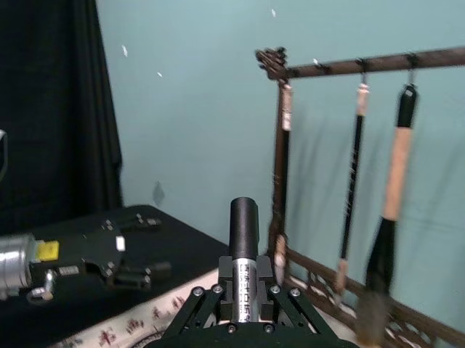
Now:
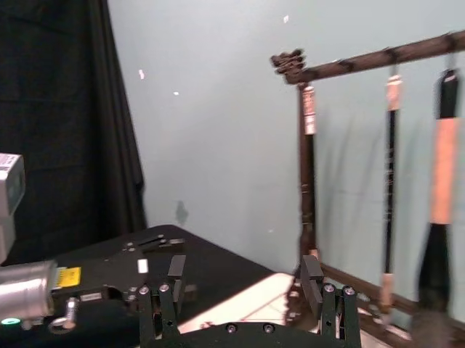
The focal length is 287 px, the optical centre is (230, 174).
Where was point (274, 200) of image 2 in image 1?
[248, 187]
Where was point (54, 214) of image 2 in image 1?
[27, 188]
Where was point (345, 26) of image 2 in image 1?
[326, 29]
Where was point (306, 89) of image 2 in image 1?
[285, 86]
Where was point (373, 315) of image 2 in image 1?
[329, 295]
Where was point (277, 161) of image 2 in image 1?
[254, 151]
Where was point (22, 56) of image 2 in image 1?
out of view
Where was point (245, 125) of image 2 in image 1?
[226, 113]
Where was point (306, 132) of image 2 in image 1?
[283, 127]
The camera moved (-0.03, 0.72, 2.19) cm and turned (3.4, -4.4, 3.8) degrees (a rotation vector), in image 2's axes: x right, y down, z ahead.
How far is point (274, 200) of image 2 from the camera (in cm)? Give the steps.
In image 1: (248, 187)
Lens distortion: small
Corrected for the turn = (248, 187) rotated by (-3.4, 4.4, -3.8) degrees = (272, 202)
Shift in x = 272 − 274 = -2 px, too small to triangulate
Depth ≈ 53.7 cm
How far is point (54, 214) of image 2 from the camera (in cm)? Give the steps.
In image 1: (27, 188)
Lens distortion: small
Corrected for the turn = (27, 188) rotated by (-3.4, 4.4, -3.8) degrees = (59, 216)
Shift in x = 59 − 54 = 5 px, too small to triangulate
Depth ≈ 82.1 cm
